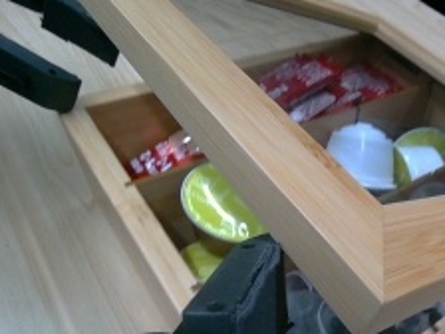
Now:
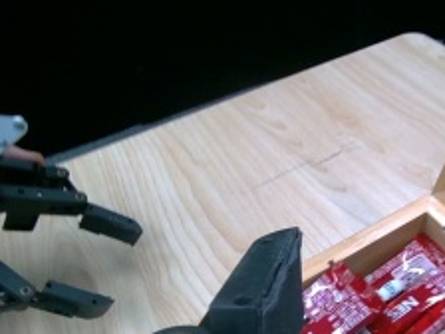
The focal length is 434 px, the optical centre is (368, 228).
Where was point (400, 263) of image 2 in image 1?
[348, 73]
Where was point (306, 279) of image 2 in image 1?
[277, 60]
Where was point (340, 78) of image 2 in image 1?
out of view
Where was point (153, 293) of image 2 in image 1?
hidden
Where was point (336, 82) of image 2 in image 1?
out of view
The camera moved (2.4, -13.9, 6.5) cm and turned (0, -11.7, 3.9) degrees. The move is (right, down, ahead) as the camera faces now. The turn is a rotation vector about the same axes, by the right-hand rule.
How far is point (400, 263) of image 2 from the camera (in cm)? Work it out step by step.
Same point in image 1: (348, 73)
Lens distortion: small
With the camera's turn undone = (348, 73) rotated by (0, 11.7, -3.9) degrees = (426, 70)
Disparity in y = 70 - 263 = -193 px
Pixels from centre = 70 - 228 = -158 px
Depth = (focal length × move down - pixels from centre × move ahead) / disparity = (434 × (-13.9) - (-158) × 6.5) / (-193) = (-6032.6 - (-1027)) / (-193) = -5005.6 / (-193) = 25.9 cm
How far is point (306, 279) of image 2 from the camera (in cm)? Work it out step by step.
Same point in image 1: (277, 60)
Lens distortion: small
With the camera's turn undone = (277, 60) rotated by (0, 11.7, -3.9) degrees = (356, 67)
Disparity in y = 67 - 279 = -212 px
Pixels from centre = 67 - 228 = -161 px
Depth = (focal length × move down - pixels from centre × move ahead) / disparity = (434 × (-13.9) - (-161) × 6.5) / (-212) = (-6032.6 - (-1046.5)) / (-212) = -4986.1 / (-212) = 23.5 cm
